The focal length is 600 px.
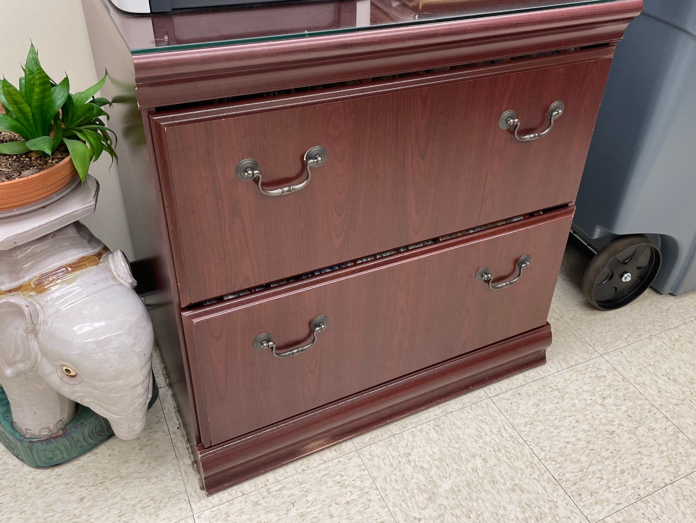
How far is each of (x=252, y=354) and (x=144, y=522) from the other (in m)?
0.35

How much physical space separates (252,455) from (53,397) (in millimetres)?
341

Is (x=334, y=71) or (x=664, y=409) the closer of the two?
(x=334, y=71)

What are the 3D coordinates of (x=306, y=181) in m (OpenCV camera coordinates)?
(-0.05, -0.10, 0.77)

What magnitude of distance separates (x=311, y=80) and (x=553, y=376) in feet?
2.88

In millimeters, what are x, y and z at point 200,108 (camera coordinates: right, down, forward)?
(-166, -173, 682)

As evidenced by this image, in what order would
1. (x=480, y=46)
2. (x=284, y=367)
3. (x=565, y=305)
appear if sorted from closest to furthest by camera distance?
(x=480, y=46)
(x=284, y=367)
(x=565, y=305)

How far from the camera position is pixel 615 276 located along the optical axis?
138 cm

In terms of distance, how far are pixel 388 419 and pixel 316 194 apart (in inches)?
21.5

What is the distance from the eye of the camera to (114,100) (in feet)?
2.96

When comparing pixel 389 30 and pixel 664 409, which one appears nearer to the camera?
pixel 389 30

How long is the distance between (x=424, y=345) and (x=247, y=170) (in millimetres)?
531

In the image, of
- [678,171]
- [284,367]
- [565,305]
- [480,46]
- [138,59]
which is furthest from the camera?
[565,305]

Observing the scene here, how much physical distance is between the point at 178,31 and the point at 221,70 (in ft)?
0.24

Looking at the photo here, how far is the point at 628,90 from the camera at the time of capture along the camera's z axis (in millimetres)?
1154

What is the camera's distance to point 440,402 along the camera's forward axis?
1211 millimetres

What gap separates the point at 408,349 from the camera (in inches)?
43.1

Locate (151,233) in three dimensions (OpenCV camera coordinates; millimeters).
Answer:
(-298, -43, 927)

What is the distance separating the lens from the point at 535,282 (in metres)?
1.15

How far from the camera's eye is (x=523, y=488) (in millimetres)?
1070

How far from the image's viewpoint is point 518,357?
1.26 meters

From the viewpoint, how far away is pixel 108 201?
51.7 inches

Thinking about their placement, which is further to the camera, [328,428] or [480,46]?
[328,428]
